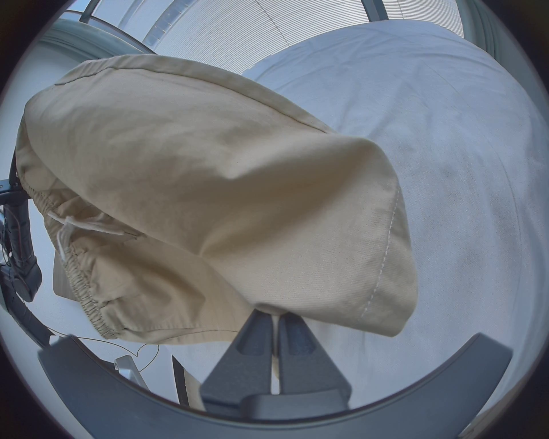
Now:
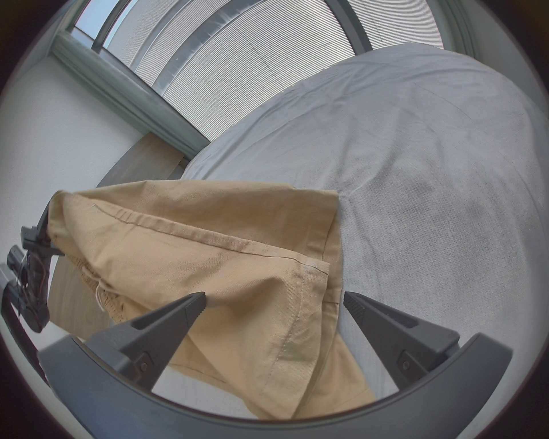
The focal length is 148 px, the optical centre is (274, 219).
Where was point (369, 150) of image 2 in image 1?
[367, 113]
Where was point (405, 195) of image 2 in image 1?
[391, 151]
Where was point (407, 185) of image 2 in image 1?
[394, 144]
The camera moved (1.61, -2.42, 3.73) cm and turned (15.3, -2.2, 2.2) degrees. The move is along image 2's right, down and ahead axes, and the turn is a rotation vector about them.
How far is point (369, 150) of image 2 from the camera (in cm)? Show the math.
Match in image 1: (367, 113)
Lens distortion: too large to triangulate
Estimated depth ≈ 16.9 cm
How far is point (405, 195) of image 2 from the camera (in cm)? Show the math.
Match in image 1: (391, 151)
Lens distortion: too large to triangulate
Estimated depth ≈ 11.8 cm
